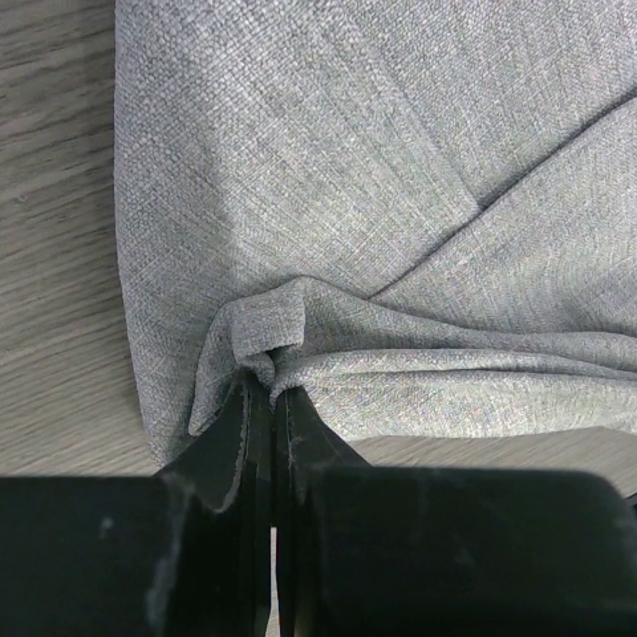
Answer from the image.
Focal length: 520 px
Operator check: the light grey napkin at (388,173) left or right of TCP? Looks like right.
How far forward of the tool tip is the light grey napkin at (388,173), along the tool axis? Around 34 mm to go.
